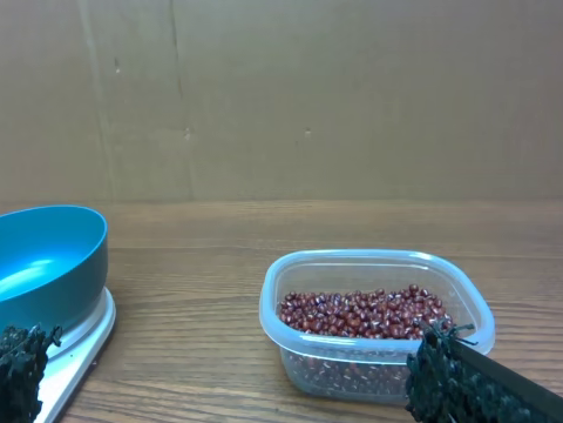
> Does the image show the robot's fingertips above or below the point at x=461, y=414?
Above.
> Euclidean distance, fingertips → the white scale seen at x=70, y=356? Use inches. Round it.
11 inches.
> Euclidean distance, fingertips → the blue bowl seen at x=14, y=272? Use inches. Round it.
15 inches.
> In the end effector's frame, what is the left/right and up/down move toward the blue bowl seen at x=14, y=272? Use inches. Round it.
Left: 9 inches and down: 6 inches.
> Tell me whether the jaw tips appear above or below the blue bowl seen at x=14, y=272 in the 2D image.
Below.
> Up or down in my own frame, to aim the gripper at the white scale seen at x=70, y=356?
Down.
